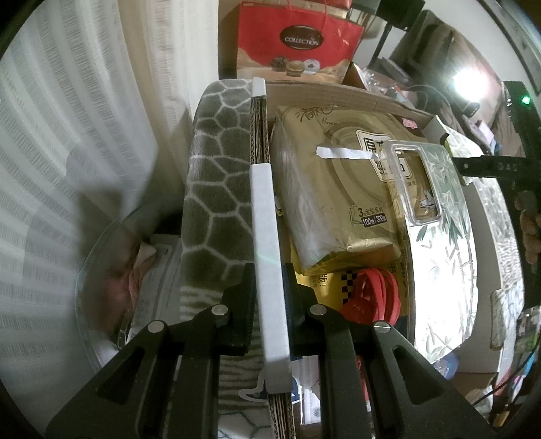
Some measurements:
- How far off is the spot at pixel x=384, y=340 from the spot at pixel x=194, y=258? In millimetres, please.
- 122 millimetres
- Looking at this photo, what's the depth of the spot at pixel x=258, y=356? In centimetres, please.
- 10 centimetres
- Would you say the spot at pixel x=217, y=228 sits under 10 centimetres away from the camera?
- no
